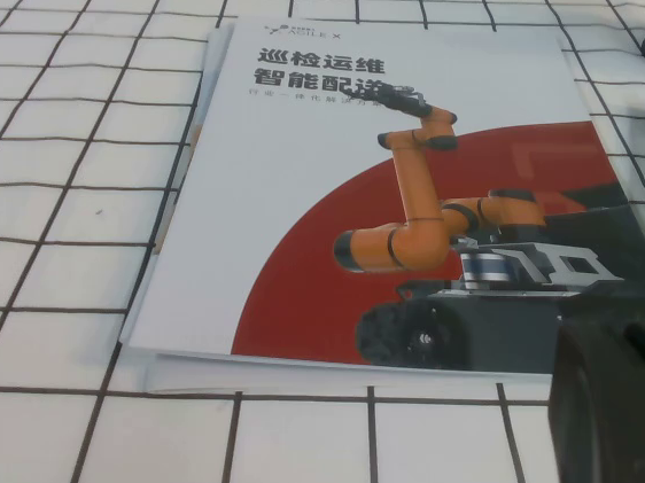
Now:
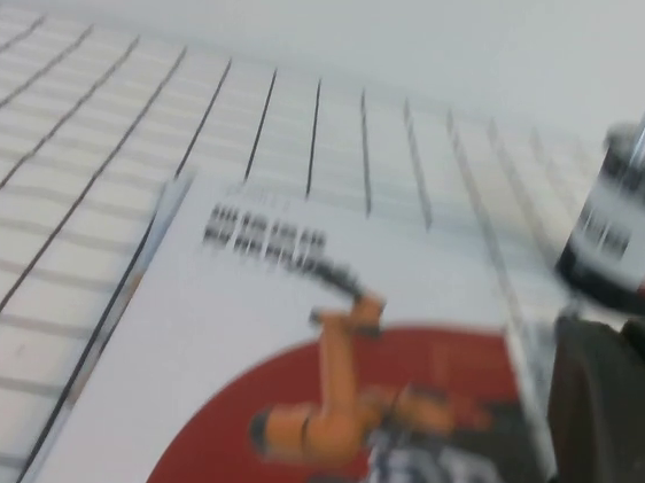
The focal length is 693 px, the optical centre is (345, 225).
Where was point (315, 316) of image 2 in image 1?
[382, 141]
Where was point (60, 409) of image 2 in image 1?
[148, 260]
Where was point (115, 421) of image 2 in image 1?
[202, 261]
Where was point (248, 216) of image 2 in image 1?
[297, 56]
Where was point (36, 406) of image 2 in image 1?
[126, 262]
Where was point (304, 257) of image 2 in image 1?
[363, 87]
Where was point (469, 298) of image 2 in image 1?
[548, 94]
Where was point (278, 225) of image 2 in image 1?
[330, 59]
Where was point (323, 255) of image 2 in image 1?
[382, 82]
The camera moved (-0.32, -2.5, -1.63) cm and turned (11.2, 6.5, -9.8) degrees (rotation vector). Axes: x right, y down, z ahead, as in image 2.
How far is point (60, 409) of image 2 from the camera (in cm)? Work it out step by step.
In image 1: (148, 260)
Lens distortion: small
With the camera's turn undone = (148, 260) rotated by (-11.2, -6.5, 9.8) degrees = (38, 359)
Shift in y = 359 - 409 = -50 px
Pixels from centre = 359 - 225 = 134 px
Depth = (focal length * move down - pixels from centre * move ahead) / shift = (693 * (-2.5) - 134 * (-1.63)) / (-50) = (-1732.5 - (-218.42)) / (-50) = -1514.08 / (-50) = 30.3 cm
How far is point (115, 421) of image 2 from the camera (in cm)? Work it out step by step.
In image 1: (202, 261)
Lens distortion: small
With the camera's turn undone = (202, 261) rotated by (-11.2, -6.5, 9.8) degrees = (96, 369)
Shift in y = 369 - 421 = -52 px
Pixels from centre = 369 - 225 = 144 px
Depth = (focal length * move down - pixels from centre * move ahead) / shift = (693 * (-2.5) - 144 * (-1.63)) / (-52) = (-1732.5 - (-234.72)) / (-52) = -1497.78 / (-52) = 28.8 cm
